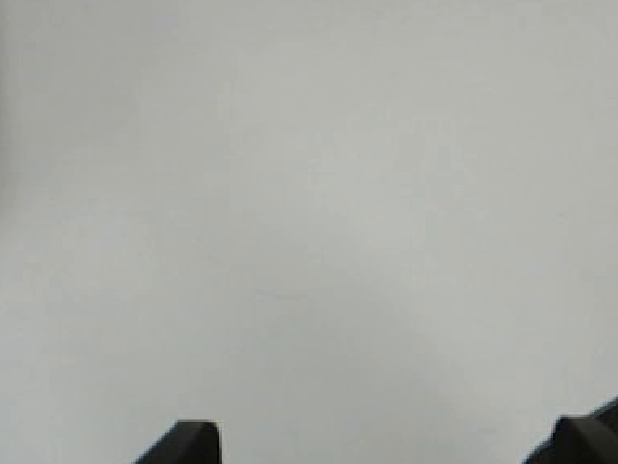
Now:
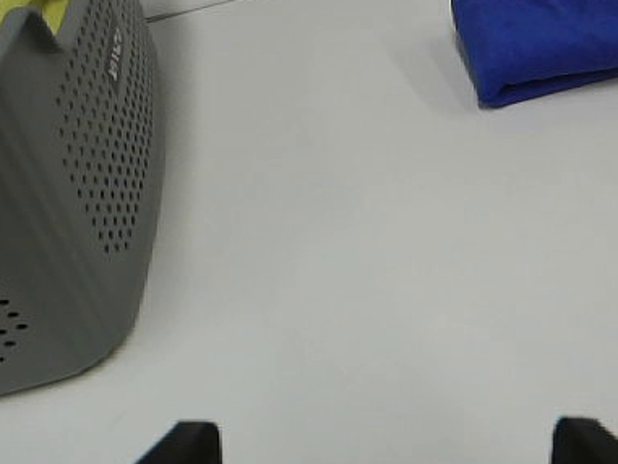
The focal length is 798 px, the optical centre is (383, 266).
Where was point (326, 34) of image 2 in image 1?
out of view
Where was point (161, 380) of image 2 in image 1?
[2, 285]
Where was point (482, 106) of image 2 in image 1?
out of view
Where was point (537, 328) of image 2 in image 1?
[419, 186]
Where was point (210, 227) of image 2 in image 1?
[32, 96]
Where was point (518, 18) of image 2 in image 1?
out of view
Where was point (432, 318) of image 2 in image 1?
[306, 185]
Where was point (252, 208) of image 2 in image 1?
[80, 69]
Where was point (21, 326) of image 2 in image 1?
out of view
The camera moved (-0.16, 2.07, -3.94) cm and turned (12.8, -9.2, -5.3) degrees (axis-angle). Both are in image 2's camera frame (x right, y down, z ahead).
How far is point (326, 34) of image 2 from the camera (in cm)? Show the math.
Same point in image 1: out of view, so can't triangulate
Depth by eye ≈ 64.4 cm
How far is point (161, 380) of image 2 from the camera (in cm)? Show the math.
Same point in image 1: (2, 285)
Lens distortion: small
Without the rotation = (2, 285) rotated by (-12.8, 9.2, 5.3) degrees = (134, 432)
Shift in y = 432 - 380 = 52 px
Pixels from centre = 432 - 266 = 166 px
Depth = (focal length * move down - pixels from centre * move ahead) / shift = (798 * 2.07 - 166 * (-3.94)) / 52 = (1651.86 - (-654.04)) / 52 = 2305.9 / 52 = 44.3 cm
